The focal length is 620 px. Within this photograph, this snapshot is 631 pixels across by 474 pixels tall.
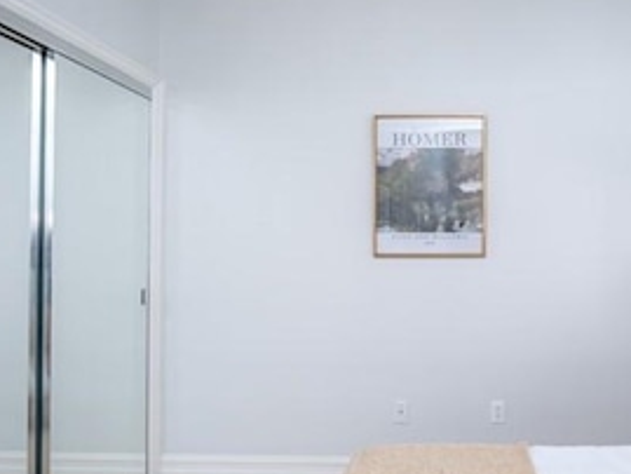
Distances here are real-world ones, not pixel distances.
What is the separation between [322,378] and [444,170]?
1317mm

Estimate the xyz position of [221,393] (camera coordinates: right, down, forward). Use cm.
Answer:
(-45, 85, 357)

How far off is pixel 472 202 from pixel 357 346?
1.00 metres

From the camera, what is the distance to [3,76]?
2779 millimetres

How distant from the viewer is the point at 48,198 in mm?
2974

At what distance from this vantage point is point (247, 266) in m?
3.59

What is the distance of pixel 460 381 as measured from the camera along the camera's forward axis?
326 centimetres

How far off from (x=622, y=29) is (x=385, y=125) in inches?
55.4

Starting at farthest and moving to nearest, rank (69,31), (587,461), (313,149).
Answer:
(313,149), (69,31), (587,461)

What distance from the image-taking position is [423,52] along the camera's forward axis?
3372mm

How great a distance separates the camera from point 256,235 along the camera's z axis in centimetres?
358

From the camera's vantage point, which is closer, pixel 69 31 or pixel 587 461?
pixel 587 461

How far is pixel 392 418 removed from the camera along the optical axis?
333 centimetres

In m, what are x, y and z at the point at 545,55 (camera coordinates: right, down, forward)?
(1.26, -1.00, 3.22)

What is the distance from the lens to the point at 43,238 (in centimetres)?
296

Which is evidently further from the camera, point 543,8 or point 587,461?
point 543,8

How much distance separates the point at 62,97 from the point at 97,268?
0.78 m

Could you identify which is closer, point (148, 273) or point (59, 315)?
point (59, 315)

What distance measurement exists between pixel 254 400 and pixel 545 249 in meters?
1.78

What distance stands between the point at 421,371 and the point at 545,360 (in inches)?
26.9

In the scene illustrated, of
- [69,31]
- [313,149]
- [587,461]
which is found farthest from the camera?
[313,149]

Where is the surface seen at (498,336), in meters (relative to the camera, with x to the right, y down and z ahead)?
(1.00, 0.55, 3.22)

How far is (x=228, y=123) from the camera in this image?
143 inches
